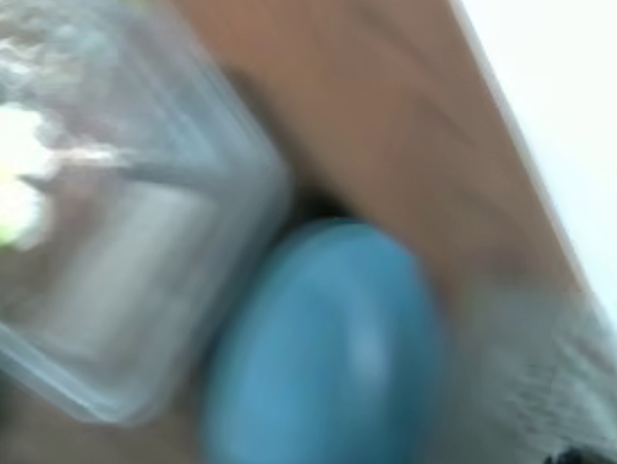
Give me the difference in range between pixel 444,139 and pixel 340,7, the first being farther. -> approx. 4.5 inches
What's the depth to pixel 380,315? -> approx. 20.9 inches
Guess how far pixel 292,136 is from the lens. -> approx. 18.6 inches
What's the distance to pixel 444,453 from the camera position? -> approx. 22.8 inches
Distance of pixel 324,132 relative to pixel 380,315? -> approx. 5.3 inches
